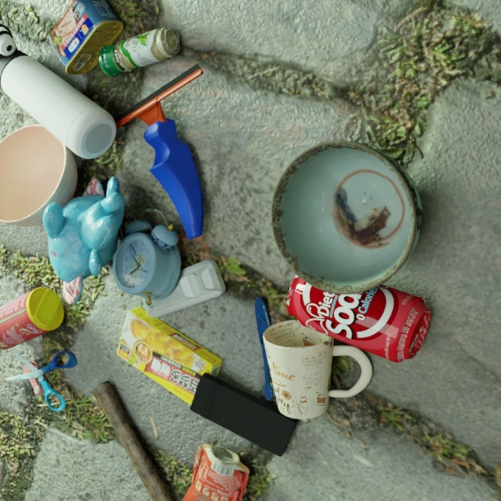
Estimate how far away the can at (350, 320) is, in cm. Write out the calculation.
Edge pixels: (289, 287), (426, 335)
True size across the line of sight ~ 16.0 cm
Size in the image = sqrt((426 - 289)**2 + (335 - 287)**2) = 145 px
Focal length ~ 810 px
Depth = focal length * true size / size in the image = 810 * 16.0 / 145 = 89.4 cm
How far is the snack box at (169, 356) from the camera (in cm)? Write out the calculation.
Edge pixels: (125, 316), (216, 375)
True size across the line of sight ~ 14.8 cm
Size in the image = sqrt((216 - 125)**2 + (375 - 316)**2) = 108 px
Depth = focal length * true size / size in the image = 810 * 14.8 / 108 = 111.0 cm
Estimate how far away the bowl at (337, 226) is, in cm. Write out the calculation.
Edge pixels: (346, 142), (346, 294)
True size across the line of sight ~ 16.1 cm
Size in the image = 294 - 142 = 152 px
Depth = focal length * true size / size in the image = 810 * 16.1 / 152 = 85.8 cm
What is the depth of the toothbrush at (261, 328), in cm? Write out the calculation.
Edge pixels: (260, 296), (272, 400)
True size across the line of sight ~ 13.1 cm
Size in the image = sqrt((272 - 260)**2 + (400 - 296)**2) = 105 px
Depth = focal length * true size / size in the image = 810 * 13.1 / 105 = 101.1 cm
